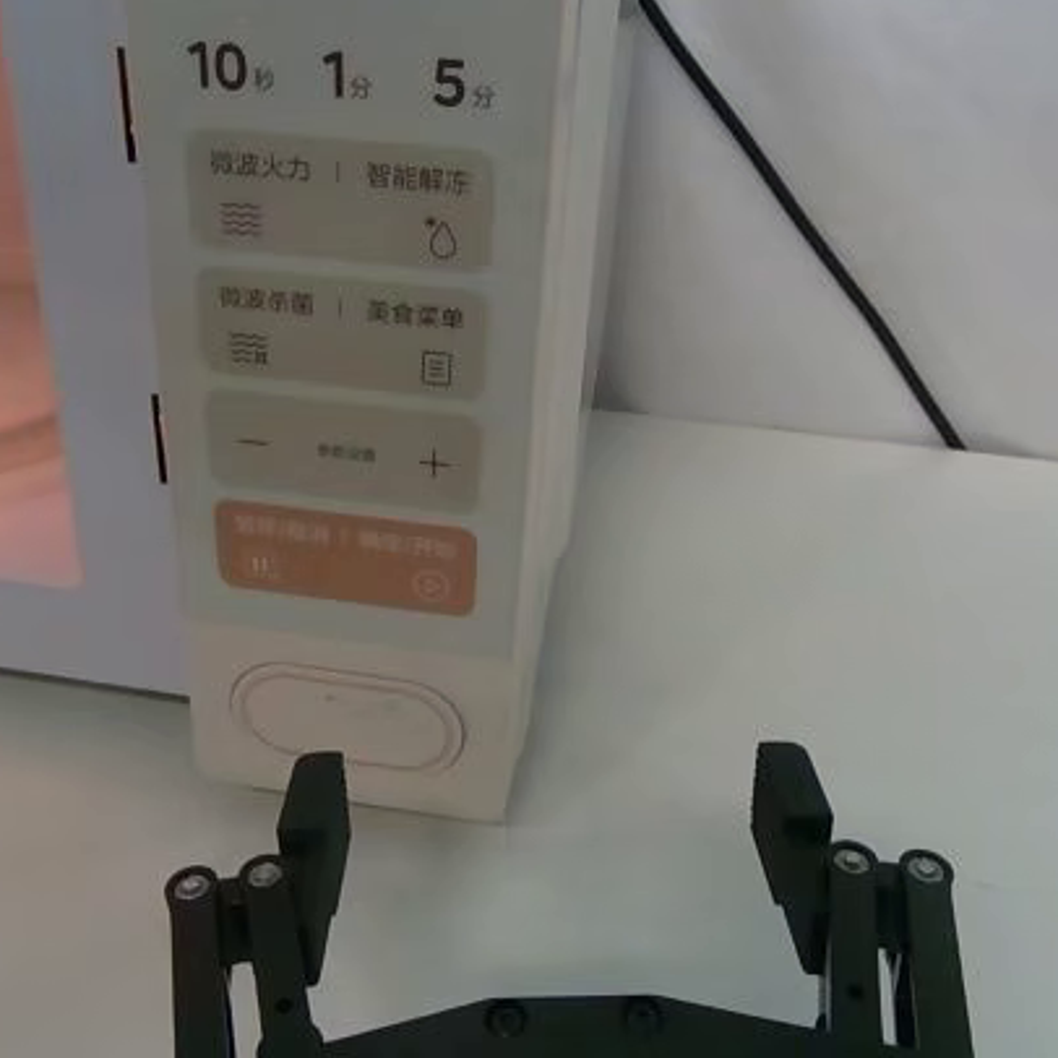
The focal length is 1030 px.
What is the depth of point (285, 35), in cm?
17.6
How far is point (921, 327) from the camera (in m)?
0.463
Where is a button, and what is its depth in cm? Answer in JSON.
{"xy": [394, 725], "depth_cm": 24.1}
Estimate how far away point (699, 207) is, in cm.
46.2
